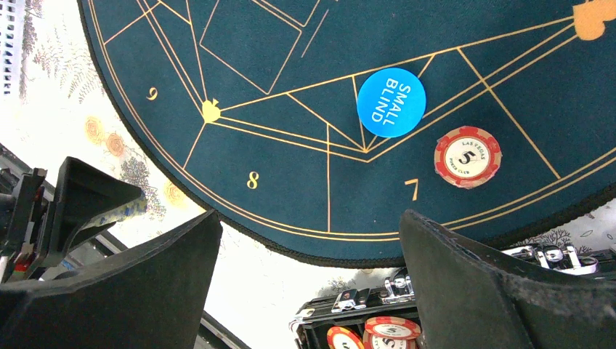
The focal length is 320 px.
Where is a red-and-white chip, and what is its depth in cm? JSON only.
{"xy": [467, 152], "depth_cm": 20.6}
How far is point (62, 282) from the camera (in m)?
0.07
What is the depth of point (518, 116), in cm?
20.5
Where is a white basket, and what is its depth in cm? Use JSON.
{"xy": [16, 30], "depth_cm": 40.0}
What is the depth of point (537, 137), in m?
0.20
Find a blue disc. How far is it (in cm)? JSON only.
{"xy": [392, 92], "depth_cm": 23.0}
